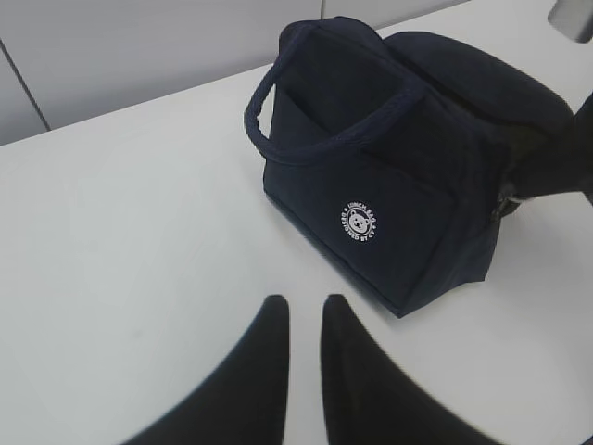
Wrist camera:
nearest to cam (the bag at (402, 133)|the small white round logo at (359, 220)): bag
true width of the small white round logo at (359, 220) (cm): 3
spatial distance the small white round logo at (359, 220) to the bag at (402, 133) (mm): 96
